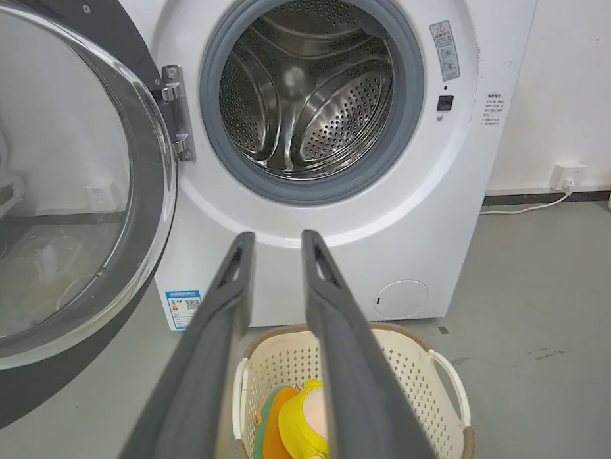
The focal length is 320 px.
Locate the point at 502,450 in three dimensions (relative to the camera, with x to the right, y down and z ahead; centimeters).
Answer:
(31.8, 35.8, 52.7)

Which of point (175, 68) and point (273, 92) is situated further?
point (273, 92)

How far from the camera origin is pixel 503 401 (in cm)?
60.0

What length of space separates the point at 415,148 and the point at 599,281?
0.740 m

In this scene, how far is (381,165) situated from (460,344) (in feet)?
1.440

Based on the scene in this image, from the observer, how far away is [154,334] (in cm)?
70.8

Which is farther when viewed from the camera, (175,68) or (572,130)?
(572,130)

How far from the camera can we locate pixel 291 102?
32.42 inches

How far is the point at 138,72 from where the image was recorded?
1.194ft

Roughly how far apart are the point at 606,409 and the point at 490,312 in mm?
260

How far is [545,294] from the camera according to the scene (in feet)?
2.731

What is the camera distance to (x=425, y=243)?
611mm

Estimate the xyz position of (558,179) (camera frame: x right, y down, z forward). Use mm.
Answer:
(902, -179, 1164)

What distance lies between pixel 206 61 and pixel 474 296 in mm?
796

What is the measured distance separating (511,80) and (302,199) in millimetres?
360

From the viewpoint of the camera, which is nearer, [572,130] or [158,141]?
[158,141]

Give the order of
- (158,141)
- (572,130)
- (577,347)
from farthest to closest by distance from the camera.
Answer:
1. (572,130)
2. (577,347)
3. (158,141)

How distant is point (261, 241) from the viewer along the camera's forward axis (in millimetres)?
575

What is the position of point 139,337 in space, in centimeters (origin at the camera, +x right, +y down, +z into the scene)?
(-37.7, 24.4, 70.2)

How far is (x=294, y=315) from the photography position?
2.236 ft

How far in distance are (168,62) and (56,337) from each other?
1.228ft

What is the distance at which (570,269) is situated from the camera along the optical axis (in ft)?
2.984

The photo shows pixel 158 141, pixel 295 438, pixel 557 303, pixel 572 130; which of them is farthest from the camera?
pixel 572 130
